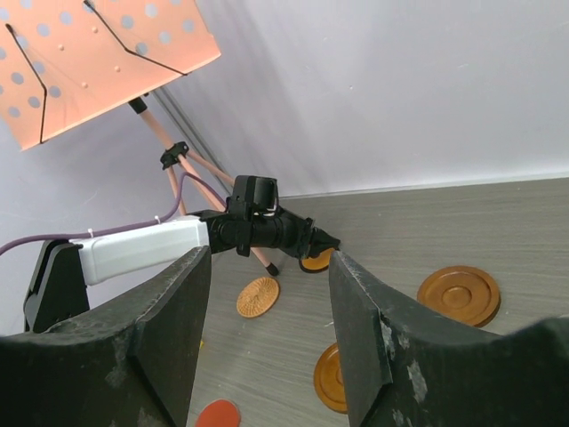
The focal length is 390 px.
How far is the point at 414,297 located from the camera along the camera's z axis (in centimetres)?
59.5

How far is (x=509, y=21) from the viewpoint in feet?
1.769

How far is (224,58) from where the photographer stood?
0.821 metres

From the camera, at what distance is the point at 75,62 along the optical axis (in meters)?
0.593

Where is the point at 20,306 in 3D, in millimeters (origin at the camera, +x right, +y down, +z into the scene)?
(-514, 180, 725)

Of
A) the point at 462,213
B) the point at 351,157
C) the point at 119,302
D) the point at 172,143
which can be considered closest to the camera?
the point at 119,302

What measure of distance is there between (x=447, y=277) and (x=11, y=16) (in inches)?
29.86

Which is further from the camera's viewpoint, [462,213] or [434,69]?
[462,213]

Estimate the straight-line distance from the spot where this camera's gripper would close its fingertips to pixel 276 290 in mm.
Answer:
625

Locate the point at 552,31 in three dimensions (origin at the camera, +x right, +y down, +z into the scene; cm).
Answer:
(36.1, -24.5, 52.4)

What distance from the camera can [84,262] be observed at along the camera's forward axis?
0.453 metres

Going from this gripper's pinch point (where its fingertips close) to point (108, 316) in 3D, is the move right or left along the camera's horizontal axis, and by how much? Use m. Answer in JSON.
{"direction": "left", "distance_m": 0.031}

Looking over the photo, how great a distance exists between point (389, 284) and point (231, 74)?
552 millimetres

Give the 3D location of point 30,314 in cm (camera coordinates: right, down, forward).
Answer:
(-29.6, 11.8, 43.6)

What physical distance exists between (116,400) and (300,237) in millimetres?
636

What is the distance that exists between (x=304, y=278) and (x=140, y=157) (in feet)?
1.628

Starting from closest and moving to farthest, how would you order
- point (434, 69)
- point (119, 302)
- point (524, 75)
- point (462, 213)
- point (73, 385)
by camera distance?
point (73, 385)
point (119, 302)
point (524, 75)
point (434, 69)
point (462, 213)

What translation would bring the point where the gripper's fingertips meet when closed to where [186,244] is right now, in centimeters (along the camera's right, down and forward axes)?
(-13.1, 2.6, 38.6)

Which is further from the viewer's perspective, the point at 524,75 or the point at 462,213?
the point at 462,213

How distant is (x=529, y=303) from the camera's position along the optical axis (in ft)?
1.646

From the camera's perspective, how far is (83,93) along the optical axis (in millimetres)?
615

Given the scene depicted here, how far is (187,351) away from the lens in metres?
0.111

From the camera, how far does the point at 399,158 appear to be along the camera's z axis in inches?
30.80

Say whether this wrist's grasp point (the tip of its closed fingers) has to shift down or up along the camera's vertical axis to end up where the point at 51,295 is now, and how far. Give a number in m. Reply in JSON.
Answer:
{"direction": "down", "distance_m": 0.077}

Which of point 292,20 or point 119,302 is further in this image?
point 292,20

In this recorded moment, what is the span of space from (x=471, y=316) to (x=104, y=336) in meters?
0.548
